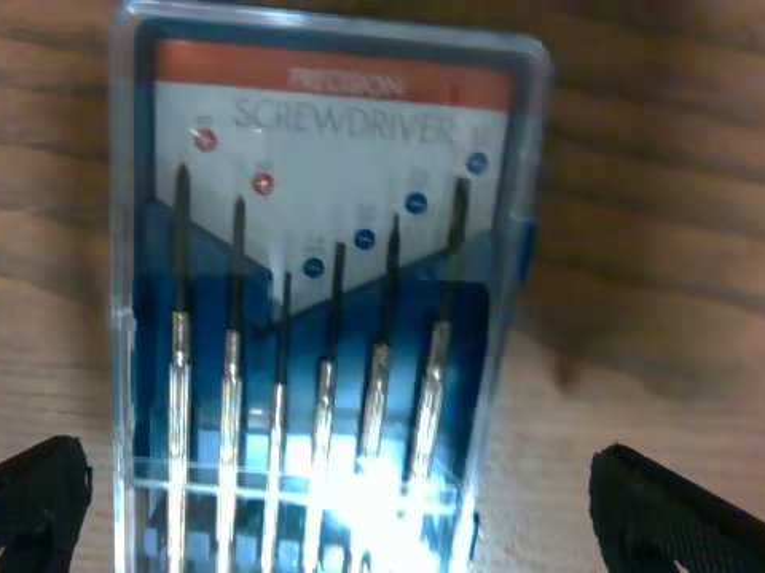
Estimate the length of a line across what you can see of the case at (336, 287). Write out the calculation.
True size ≈ 8.0 cm
Edges: (112, 286), (515, 289)
Size in the image = sqrt((515 - 112)^2 + (289 - 286)^2) = 403 px
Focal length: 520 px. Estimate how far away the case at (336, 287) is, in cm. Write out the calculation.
Distance from the camera = focal length * true size / size in the image = 520 * 8.0 / 403 = 10.3 cm
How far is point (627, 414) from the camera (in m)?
0.11
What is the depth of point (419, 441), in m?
0.10
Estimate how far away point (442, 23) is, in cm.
9.6
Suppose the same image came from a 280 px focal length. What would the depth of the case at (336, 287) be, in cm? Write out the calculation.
Distance from the camera = focal length * true size / size in the image = 280 * 8.0 / 403 = 5.6 cm
